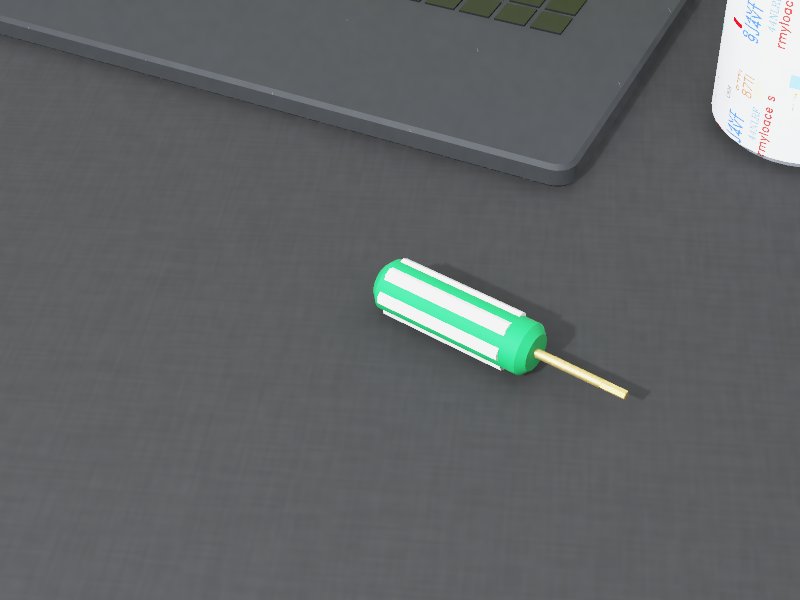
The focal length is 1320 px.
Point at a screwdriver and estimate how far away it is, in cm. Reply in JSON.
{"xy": [470, 321], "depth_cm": 48.3}
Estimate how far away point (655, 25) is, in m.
0.642
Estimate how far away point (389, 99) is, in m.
0.603
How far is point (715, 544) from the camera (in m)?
0.430
